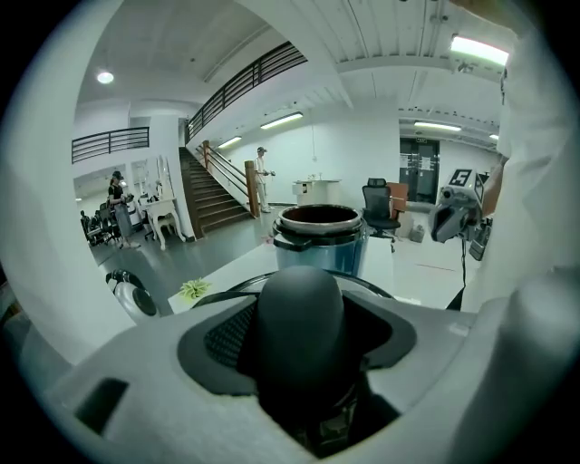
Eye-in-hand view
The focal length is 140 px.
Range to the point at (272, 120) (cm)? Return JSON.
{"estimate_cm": 322.6}

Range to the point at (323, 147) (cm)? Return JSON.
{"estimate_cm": 299.7}

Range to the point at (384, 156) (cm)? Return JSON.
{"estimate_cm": 240.0}

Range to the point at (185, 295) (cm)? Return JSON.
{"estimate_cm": 32.0}

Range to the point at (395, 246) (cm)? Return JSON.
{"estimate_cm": 203.2}

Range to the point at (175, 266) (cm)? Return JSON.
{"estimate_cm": 136.9}

